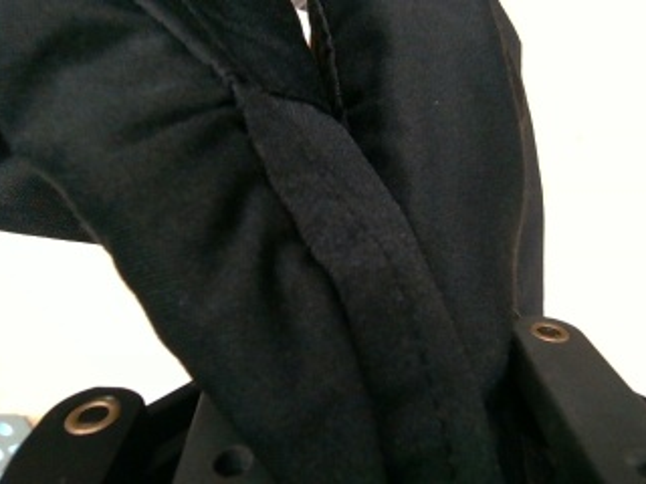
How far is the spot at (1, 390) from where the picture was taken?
About 25.9 cm.

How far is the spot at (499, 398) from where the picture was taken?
About 7.1 cm.

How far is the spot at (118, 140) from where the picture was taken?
About 6.8 cm.

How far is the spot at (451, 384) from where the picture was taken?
About 6.2 cm.

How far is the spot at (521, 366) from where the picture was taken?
About 7.1 cm.

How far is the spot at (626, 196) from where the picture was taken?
About 23.9 cm.

